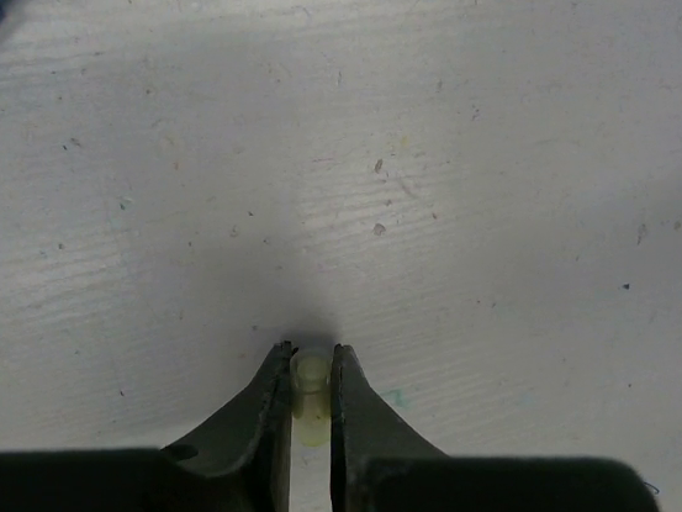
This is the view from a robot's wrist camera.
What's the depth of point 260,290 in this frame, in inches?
~5.6 inches.
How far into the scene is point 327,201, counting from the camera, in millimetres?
~137 millimetres.
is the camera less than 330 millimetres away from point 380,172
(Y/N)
Y.
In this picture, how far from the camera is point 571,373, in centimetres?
~18.3 centimetres.
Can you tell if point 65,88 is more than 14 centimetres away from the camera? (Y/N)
N.
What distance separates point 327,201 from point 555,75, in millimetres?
~76 millimetres.
